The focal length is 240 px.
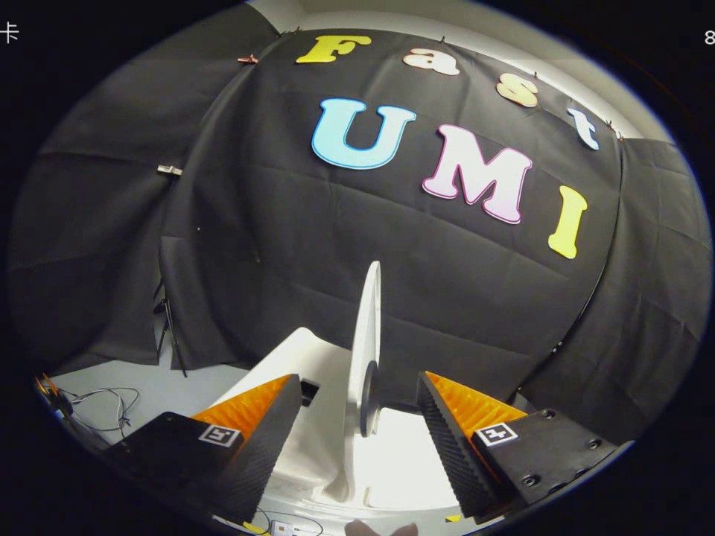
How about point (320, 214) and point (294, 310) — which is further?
point (294, 310)

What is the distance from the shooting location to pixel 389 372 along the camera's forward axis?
2.712 feet

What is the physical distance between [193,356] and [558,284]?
1.62 m

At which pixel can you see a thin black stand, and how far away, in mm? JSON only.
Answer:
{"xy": [173, 333], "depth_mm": 830}

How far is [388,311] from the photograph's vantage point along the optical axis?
2.546 feet

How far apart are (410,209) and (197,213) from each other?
2.506ft

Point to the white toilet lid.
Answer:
(368,327)

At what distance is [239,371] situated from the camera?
1.03 metres

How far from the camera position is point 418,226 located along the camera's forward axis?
2.361 feet

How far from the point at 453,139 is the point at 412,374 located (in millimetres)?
976

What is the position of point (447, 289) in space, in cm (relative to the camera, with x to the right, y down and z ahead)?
(29.0, 7.9, 74.2)

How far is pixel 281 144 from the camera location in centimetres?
70.0

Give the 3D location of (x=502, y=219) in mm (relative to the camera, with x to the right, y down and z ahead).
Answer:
(472, -186, 687)

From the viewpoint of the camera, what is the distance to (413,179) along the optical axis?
2.287 feet

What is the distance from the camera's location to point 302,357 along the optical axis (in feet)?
1.35

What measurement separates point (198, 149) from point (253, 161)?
270 millimetres

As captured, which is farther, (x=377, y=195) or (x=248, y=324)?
(x=248, y=324)

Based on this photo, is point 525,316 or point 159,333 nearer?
point 525,316

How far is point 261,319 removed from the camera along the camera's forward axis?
0.84 metres
